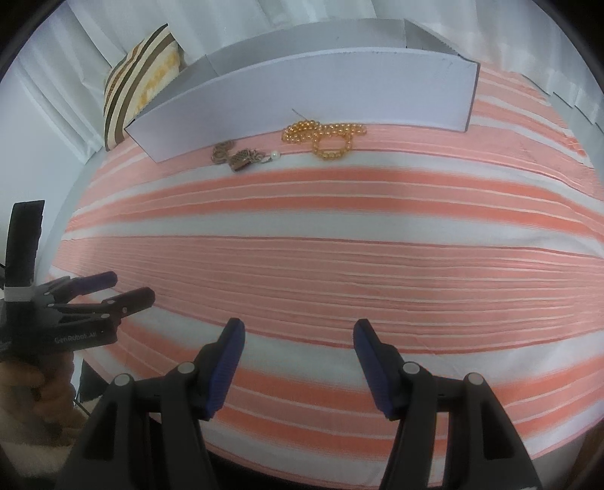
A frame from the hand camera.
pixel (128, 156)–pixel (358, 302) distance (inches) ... 24.2
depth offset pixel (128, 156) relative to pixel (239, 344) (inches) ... 12.5
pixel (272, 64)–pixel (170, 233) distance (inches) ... 8.6
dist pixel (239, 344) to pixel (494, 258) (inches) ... 7.6
